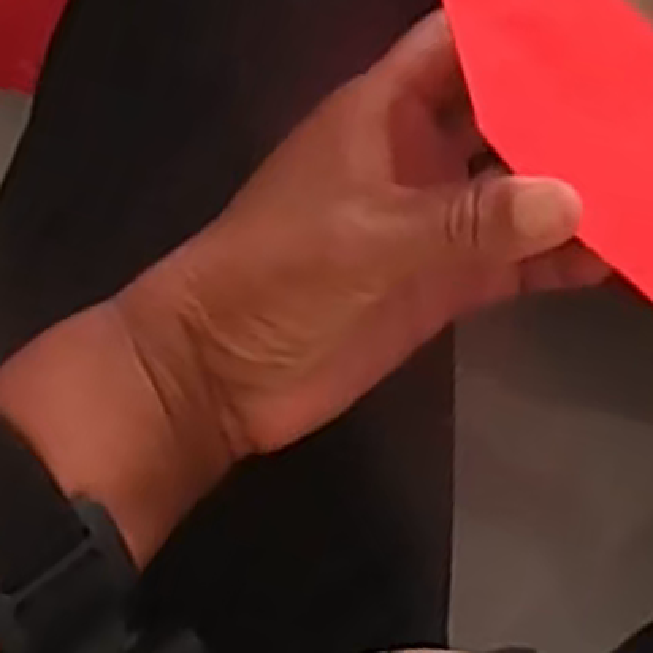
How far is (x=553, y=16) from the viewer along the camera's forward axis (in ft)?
1.000

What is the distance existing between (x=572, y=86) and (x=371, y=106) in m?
0.056

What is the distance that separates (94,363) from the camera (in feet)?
1.037

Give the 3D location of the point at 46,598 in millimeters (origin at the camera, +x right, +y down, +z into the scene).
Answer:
(-63, 61, 300)

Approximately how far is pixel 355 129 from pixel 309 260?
1.95 inches

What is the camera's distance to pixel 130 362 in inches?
12.52

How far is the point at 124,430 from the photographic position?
312 millimetres

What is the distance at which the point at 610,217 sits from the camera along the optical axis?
0.990 ft

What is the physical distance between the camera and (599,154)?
0.996 ft

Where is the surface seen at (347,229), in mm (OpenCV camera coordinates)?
(5, -24, 300)

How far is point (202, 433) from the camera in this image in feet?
1.073

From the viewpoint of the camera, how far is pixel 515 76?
0.297 metres

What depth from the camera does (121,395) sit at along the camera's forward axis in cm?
31.4

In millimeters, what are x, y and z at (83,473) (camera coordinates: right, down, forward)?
(-57, 34, 306)
